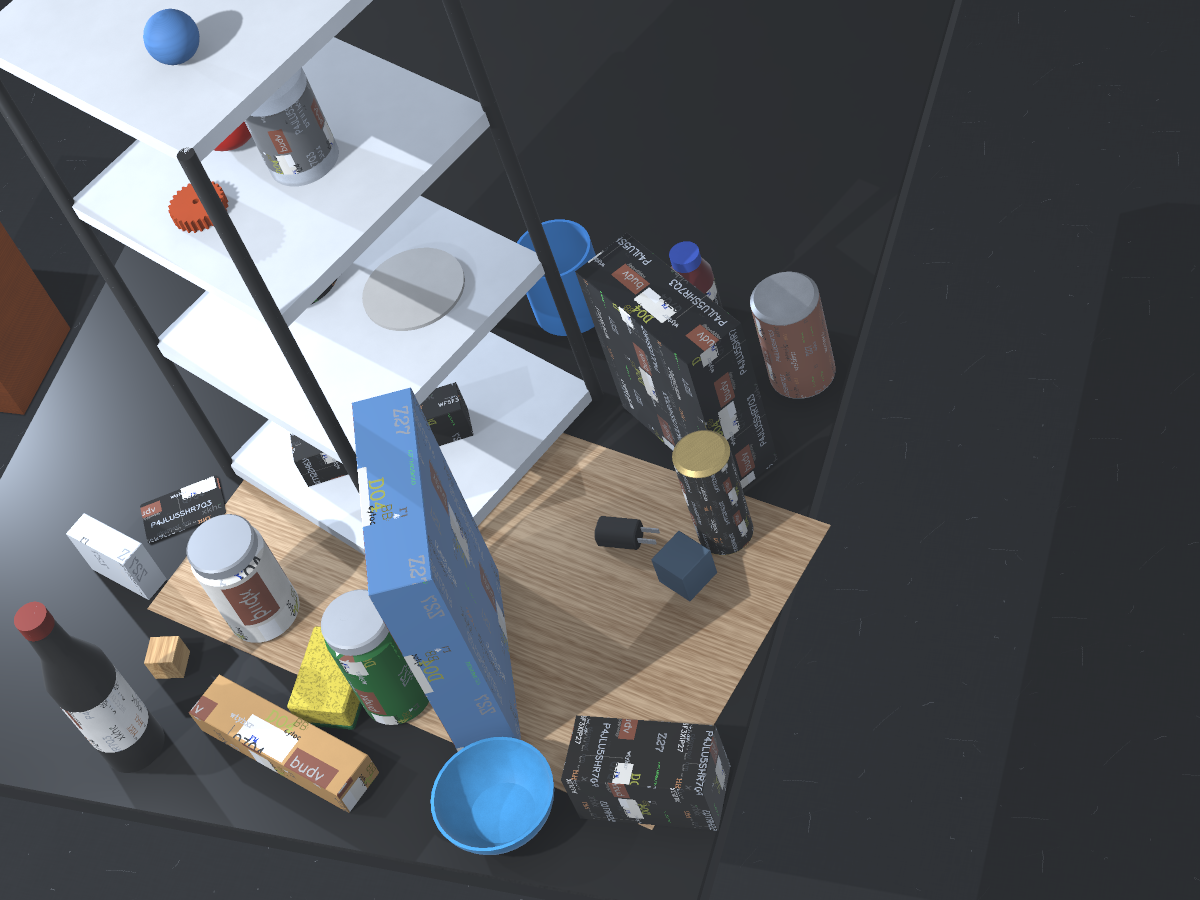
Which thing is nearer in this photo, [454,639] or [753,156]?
[454,639]

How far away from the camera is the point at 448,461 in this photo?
2.124m

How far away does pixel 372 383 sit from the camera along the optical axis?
194.2 cm

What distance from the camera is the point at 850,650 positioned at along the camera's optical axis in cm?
293.5

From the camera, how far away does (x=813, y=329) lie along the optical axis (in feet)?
6.619

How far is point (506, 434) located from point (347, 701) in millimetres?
330

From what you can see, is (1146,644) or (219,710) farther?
(1146,644)

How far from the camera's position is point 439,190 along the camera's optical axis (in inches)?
93.84

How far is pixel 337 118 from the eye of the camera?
73.71 inches

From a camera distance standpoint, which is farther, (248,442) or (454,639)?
(248,442)

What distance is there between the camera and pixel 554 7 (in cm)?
252.6

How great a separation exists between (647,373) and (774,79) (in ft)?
1.739

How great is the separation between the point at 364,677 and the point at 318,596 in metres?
0.203

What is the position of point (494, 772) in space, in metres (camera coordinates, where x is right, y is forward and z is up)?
(-0.094, 1.902, -0.288)

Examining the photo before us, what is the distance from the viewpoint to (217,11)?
1.682 meters

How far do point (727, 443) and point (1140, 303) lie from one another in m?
1.460

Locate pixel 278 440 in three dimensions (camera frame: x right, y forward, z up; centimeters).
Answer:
(-33.1, 219.2, 1.0)
